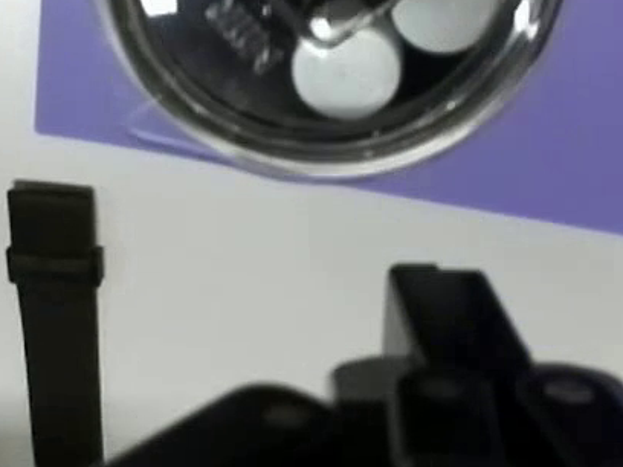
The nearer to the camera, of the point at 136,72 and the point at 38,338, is the point at 136,72.
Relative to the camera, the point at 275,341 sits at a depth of 14.8 in.
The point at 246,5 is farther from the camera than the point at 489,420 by 3.3 in.
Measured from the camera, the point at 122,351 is 15.0 in away.
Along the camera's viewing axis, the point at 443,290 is 6.2 in out.
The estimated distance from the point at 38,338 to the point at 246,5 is 8.0 in.
